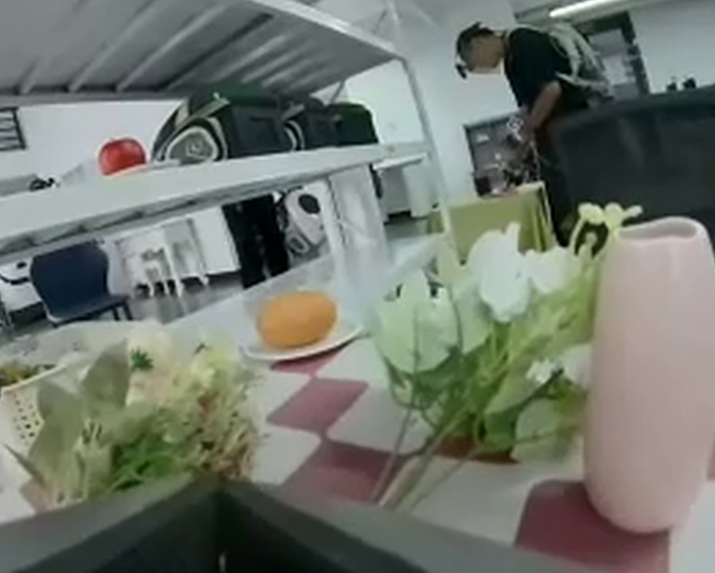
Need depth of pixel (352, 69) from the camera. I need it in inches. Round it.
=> 69
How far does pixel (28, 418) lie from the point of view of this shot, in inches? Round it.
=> 14
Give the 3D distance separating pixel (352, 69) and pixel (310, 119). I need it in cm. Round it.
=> 62
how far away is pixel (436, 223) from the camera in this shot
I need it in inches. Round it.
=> 97
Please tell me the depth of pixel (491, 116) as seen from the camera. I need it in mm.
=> 4851
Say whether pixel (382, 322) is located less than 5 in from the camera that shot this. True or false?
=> False.
